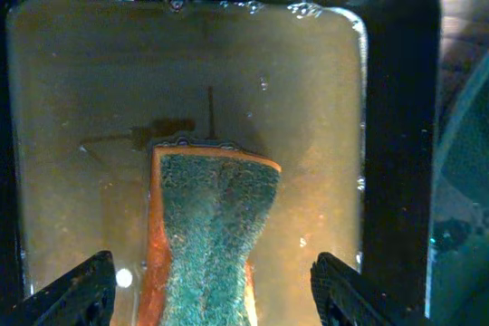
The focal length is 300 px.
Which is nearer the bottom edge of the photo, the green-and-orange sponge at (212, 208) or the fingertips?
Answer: the fingertips
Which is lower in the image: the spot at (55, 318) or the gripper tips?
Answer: the spot at (55, 318)
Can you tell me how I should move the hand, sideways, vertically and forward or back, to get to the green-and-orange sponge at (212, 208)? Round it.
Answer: 0 inches right; 0 inches up; 1 inch forward
